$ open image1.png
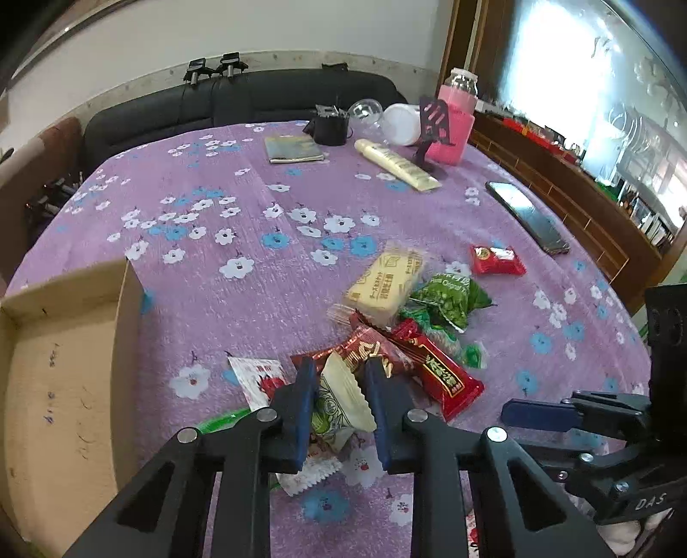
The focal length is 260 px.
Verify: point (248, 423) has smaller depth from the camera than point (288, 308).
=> Yep
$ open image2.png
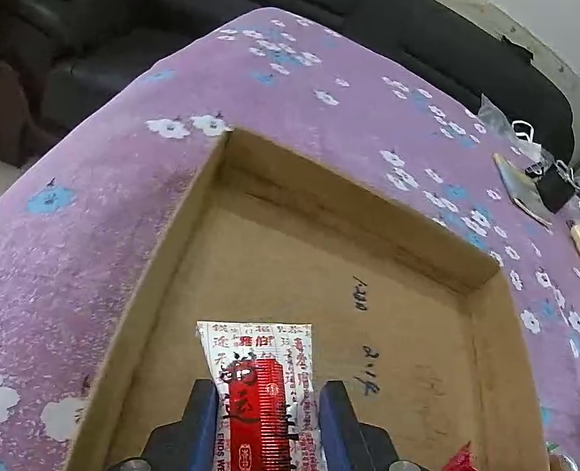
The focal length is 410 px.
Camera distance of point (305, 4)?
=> Around 1232 mm
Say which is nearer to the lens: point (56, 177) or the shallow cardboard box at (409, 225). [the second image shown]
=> Point (56, 177)
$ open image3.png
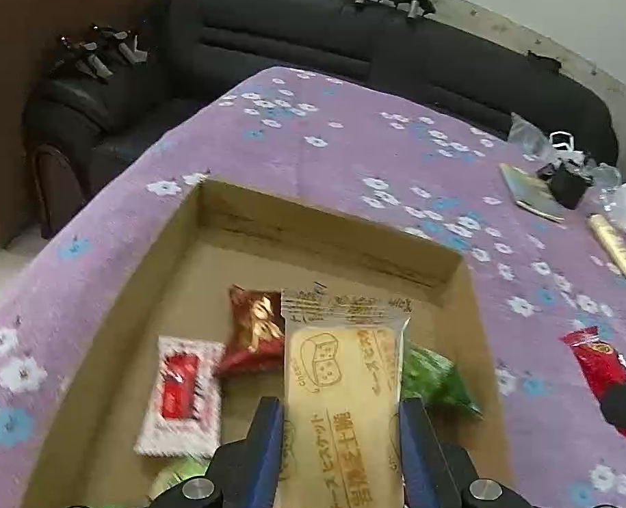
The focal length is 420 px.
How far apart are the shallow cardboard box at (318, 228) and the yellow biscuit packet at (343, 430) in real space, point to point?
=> Around 202 mm
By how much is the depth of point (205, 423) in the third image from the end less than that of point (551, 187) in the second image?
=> 395 mm
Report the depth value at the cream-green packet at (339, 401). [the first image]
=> Around 98 mm
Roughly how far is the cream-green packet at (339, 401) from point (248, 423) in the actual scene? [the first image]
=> Around 39 mm
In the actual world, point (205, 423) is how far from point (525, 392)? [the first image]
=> Around 214 mm
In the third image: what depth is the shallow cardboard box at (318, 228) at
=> Around 301 mm
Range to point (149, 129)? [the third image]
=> Around 1167 mm
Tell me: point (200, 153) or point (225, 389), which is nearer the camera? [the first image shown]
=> Point (225, 389)
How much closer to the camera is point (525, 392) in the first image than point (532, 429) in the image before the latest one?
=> 26 mm
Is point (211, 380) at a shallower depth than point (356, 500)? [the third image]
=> Nope
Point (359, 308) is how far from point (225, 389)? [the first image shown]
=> Around 97 mm
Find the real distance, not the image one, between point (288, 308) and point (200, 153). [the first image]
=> Around 359 mm
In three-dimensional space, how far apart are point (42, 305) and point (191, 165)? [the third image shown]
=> Around 189 mm
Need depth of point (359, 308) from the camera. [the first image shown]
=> Around 168 mm
